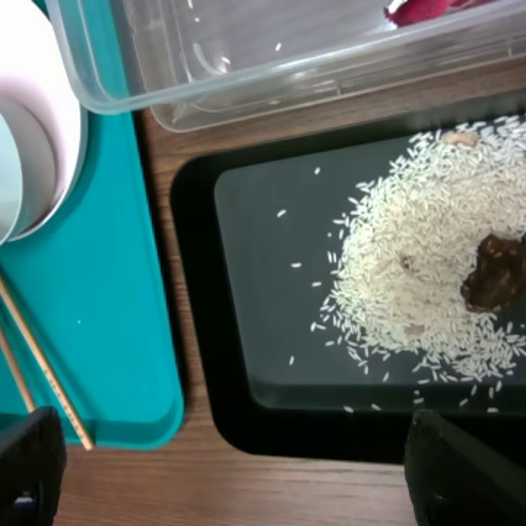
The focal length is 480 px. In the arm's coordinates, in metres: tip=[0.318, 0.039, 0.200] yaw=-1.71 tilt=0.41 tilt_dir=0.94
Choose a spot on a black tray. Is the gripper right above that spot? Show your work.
Black tray: pixel (281, 417)
Going straight down, the gripper lands at: (358, 244)
Error right in the image ≈ -0.044 m
Error up in the image ≈ -0.123 m
Image right, in the arm's axes = (cos(yaw), sin(yaw)) = (cos(-1.71), sin(-1.71)) = (-0.139, -0.990)
Image up, in the arm's axes = (-sin(yaw), cos(yaw)) = (0.990, -0.139)
Move = error right × image right + error up × image up = -0.044 × (-0.139, -0.990) + (-0.123) × (0.990, -0.139) = (-0.116, 0.061) m
Goal = tip + move = (0.318, 0.039) + (-0.116, 0.061) = (0.202, 0.100) m
Distance to move = √((-0.116)² + 0.061²) = 0.131 m
Lined up (within 0.02 m)? 0.131 ≥ 0.02, so no
